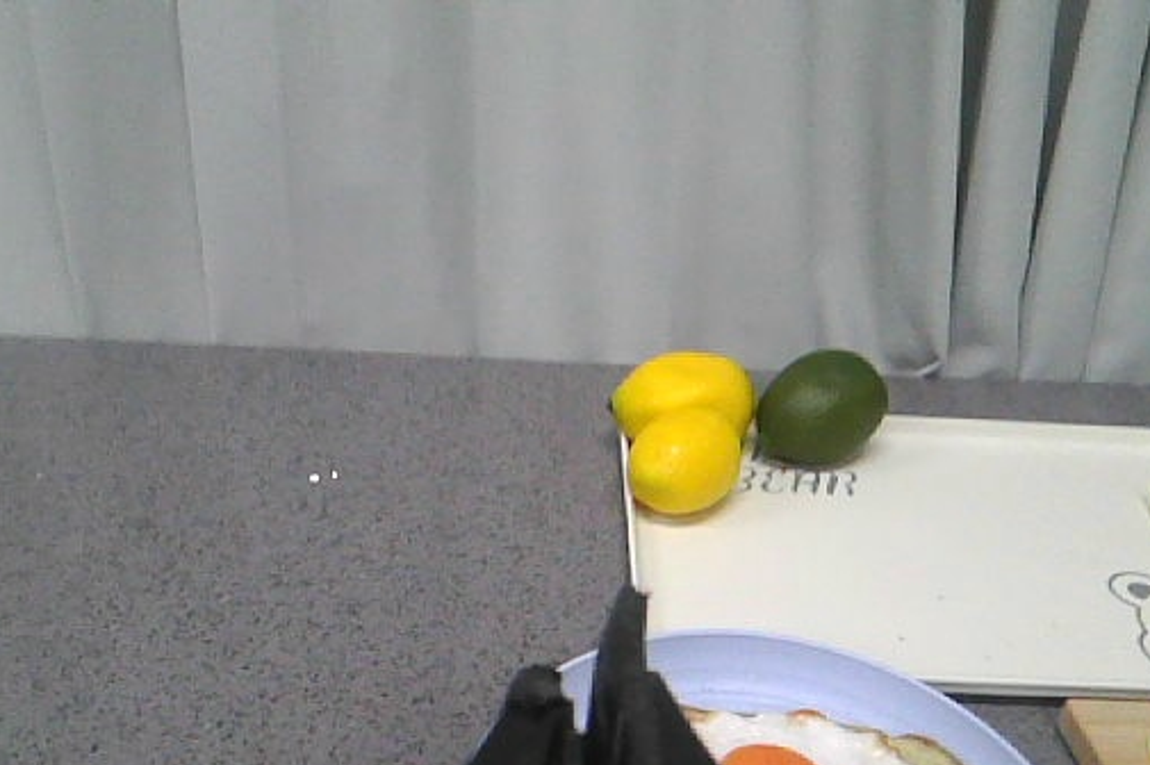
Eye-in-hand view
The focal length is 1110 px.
### More than 0.2 metres wide: is that true of the green fruit? True or false?
false

### What's the camera's distance to the green fruit?
0.655 metres

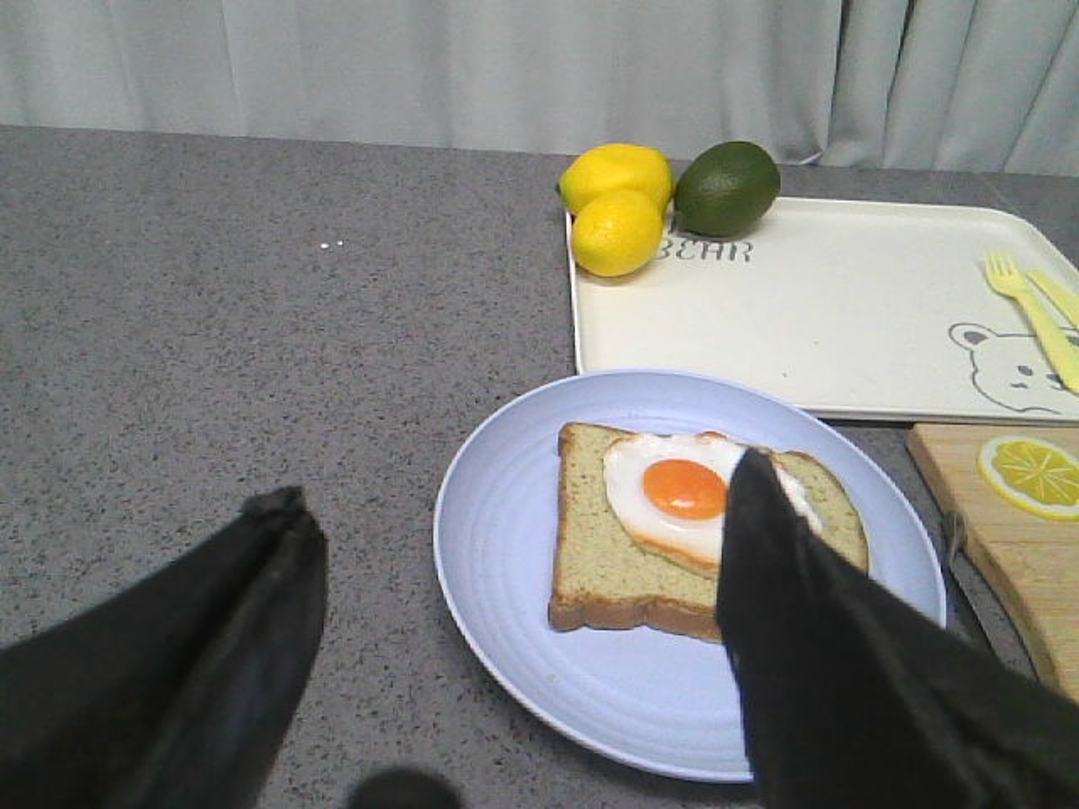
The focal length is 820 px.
### What's the camera's distance to the green fruit?
0.608 metres

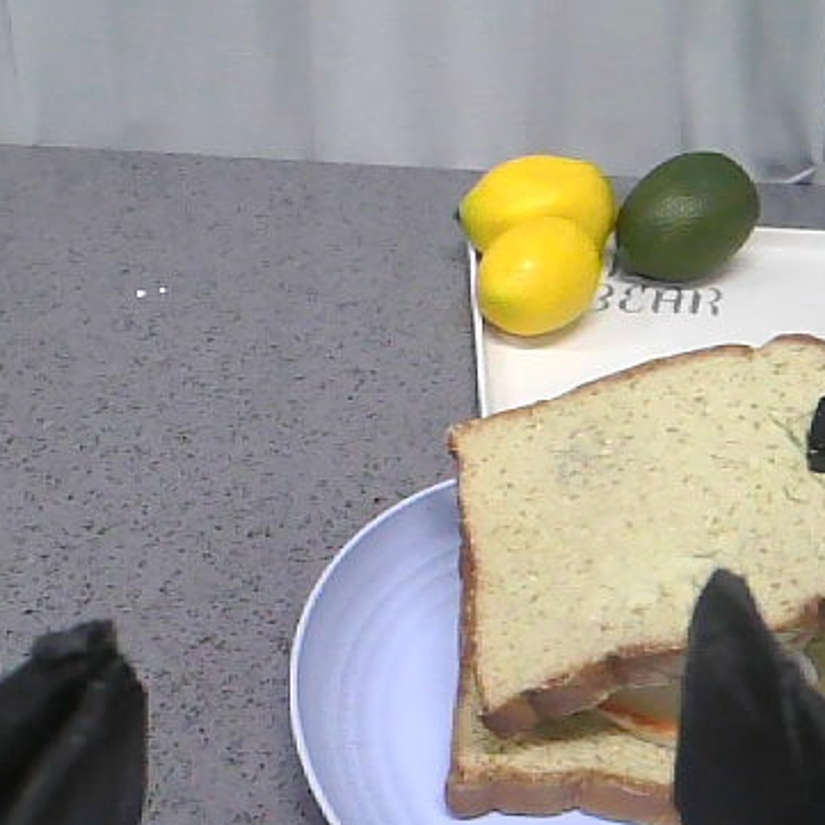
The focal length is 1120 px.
### What's the camera's distance to the bread at x=609, y=492?
0.359 metres

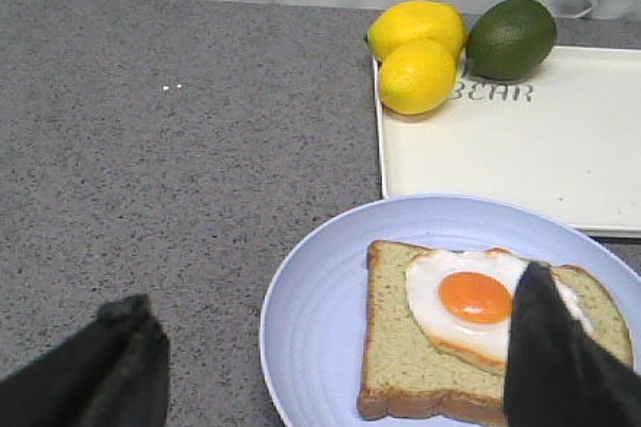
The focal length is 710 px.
### What's the camera's distance to the green fruit?
0.607 metres

